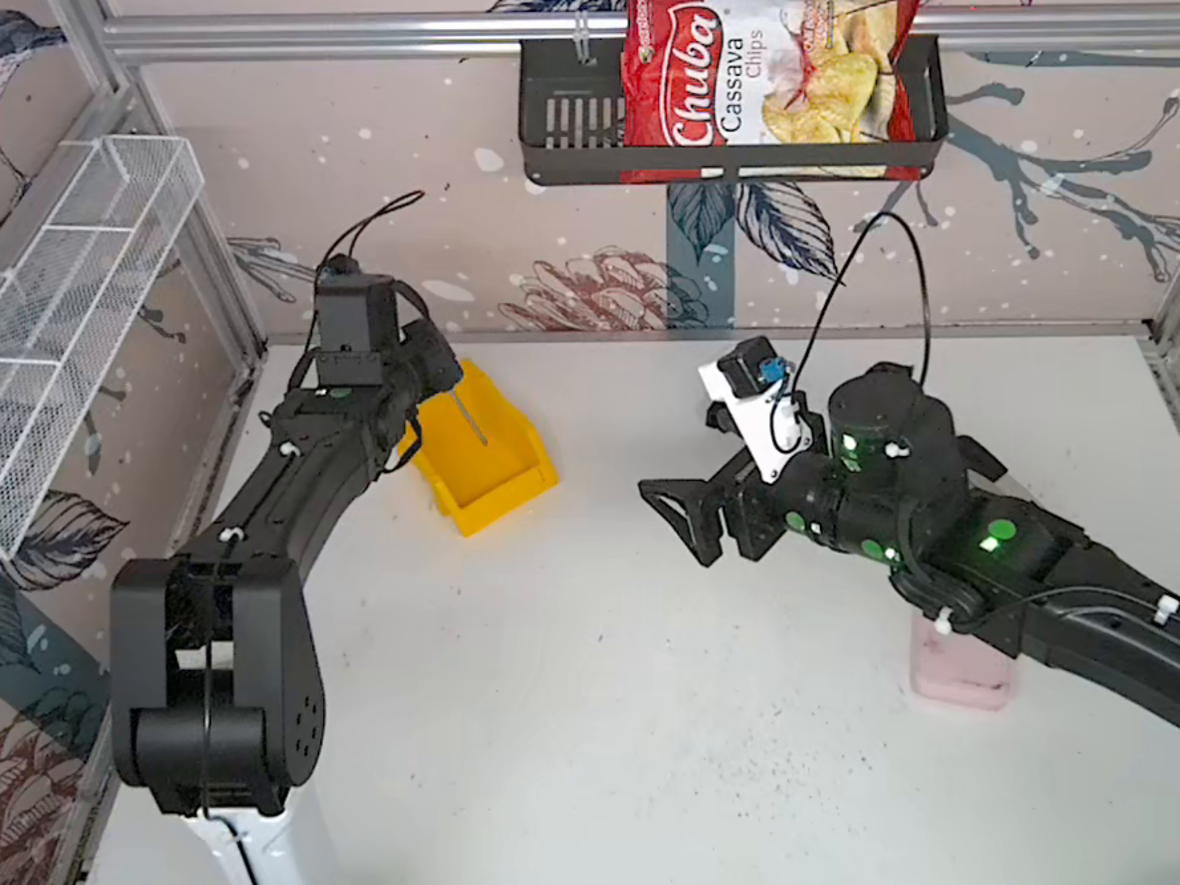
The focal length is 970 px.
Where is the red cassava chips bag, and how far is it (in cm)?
(756, 65), 88.7 cm
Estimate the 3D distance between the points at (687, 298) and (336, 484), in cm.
68.4
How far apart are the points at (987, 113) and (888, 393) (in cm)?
61.0
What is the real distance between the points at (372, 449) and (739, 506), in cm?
26.4
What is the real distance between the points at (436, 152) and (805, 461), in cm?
63.7
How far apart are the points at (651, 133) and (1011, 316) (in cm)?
60.2
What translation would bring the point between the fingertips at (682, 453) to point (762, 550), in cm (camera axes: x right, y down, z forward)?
5.4, 6.5, -6.9
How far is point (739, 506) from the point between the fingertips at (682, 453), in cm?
11.1
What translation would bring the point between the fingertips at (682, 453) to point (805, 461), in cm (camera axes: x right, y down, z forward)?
8.2, 0.2, -8.5
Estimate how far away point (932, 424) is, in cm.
54.9
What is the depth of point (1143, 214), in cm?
115.4
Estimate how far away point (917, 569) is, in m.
0.564
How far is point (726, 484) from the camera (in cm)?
64.9
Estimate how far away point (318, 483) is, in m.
0.611
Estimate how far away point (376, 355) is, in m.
0.742
